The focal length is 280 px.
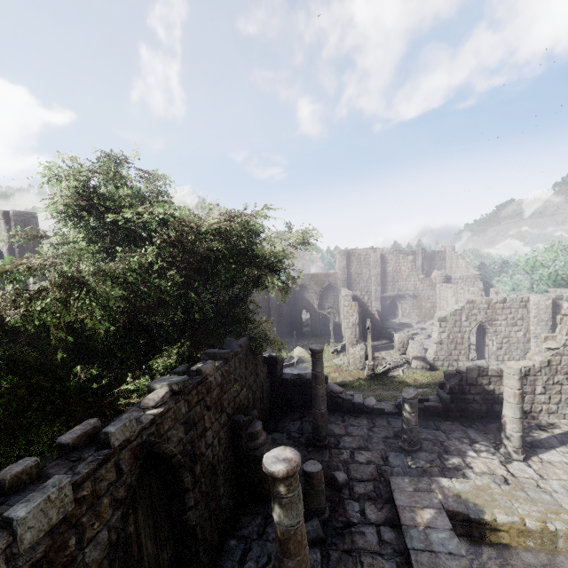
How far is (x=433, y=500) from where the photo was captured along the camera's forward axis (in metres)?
8.11

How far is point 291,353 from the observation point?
106ft

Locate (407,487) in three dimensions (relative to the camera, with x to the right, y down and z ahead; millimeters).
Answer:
(3763, 6191, 8633)

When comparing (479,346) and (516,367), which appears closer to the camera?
(516,367)

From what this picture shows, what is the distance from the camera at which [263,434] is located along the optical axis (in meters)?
9.23

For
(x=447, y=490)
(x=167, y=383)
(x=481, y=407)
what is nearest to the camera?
(x=167, y=383)

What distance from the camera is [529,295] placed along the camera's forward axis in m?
22.8

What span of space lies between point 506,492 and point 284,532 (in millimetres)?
7778

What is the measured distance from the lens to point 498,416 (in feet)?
41.2

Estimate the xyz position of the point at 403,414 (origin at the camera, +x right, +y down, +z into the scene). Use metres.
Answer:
(4.61, 5.06, 10.97)

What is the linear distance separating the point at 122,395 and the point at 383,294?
1620 inches

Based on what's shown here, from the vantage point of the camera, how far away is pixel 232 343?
966 centimetres

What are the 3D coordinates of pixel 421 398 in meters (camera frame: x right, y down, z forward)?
(6.55, 5.49, 13.57)

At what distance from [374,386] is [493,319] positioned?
11486 mm

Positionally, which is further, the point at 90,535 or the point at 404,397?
the point at 404,397

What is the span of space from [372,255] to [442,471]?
3622 centimetres

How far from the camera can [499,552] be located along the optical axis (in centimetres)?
717

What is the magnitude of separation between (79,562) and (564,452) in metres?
14.6

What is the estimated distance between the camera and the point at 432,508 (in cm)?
786

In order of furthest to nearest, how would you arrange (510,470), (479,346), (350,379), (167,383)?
1. (479,346)
2. (350,379)
3. (510,470)
4. (167,383)

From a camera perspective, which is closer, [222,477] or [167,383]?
[167,383]

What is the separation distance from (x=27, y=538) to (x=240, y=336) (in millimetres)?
7905

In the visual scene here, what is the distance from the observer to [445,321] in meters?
23.8
